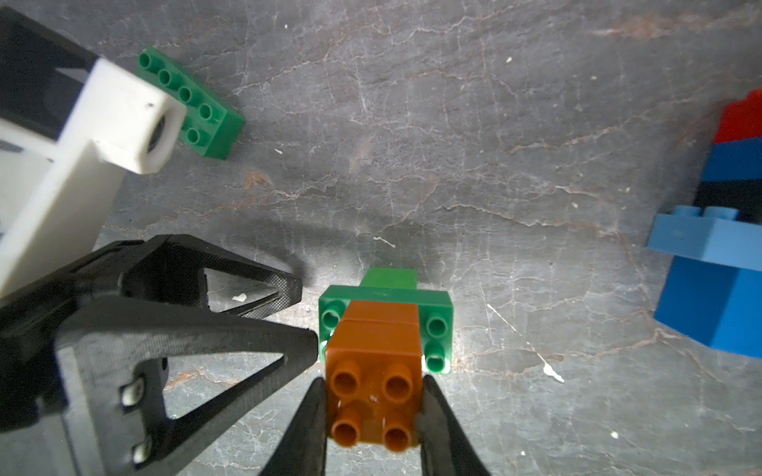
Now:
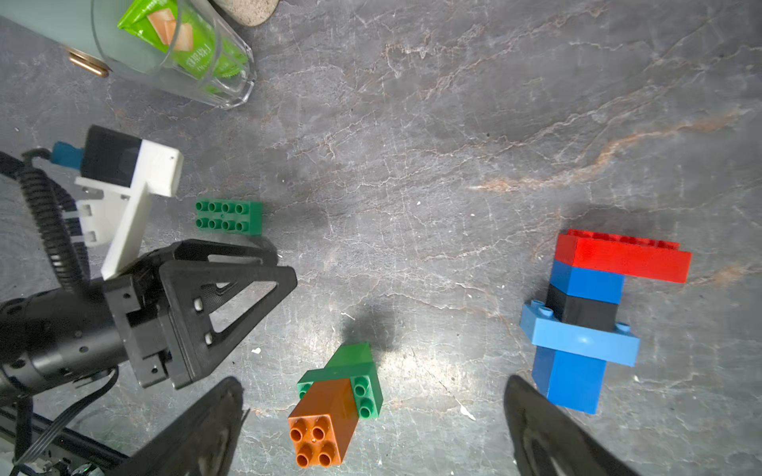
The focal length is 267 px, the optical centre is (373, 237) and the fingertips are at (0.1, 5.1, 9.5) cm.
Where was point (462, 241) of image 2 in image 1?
[573, 121]
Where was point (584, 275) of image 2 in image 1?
out of view
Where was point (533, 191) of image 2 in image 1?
[696, 36]
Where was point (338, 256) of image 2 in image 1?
[373, 149]
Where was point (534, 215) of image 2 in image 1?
[691, 75]
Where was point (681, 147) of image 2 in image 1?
out of view
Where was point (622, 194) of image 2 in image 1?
out of view
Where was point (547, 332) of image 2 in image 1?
[732, 240]
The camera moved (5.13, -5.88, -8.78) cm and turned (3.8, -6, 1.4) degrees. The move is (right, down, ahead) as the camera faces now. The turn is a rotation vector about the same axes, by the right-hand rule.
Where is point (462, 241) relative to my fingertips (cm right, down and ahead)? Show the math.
Same point in image 1: (573, 121)
Lens distortion: small
Without the rotation = (573, 121) rotated by (-3.8, 6, -1.4) degrees = (611, 127)
Shift in x = 611 - 462 = 149 px
Pixels from centre = 611 - 373 = 238 px
Depth = (focal length * move right - pixels from centre * move ahead) / shift = (267 * 5.13 - 238 * (-8.78)) / 149 = (1369.71 - (-2089.64)) / 149 = 3459.35 / 149 = 23.2 cm
Right of the camera = (x - centre x) * depth / focal length = (462 - 373) * 23.2 / 267 = 7.7 cm
Down from the camera = (y - centre y) * depth / focal length = (241 - 237) * 23.2 / 267 = 0.3 cm
Offset = (right, down, depth) - fingertips = (7.7, 0.3, 23.2) - (0.1, 5.1, 9.5) = (7.6, -4.8, 13.7) cm
Is that point where the fingertips would close? no
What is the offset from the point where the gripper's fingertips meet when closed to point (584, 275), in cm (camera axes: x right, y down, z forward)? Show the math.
Same point in image 1: out of view, so can't triangulate
Depth by eye ~ 18.3 cm
Right of the camera ~ 14.5 cm
Down from the camera ~ 2.4 cm
Offset = (right, down, depth) - fingertips = (14.5, 2.4, 18.3) - (0.1, 5.1, 9.5) = (14.4, -2.7, 8.8) cm
Is that point where the fingertips would close? no
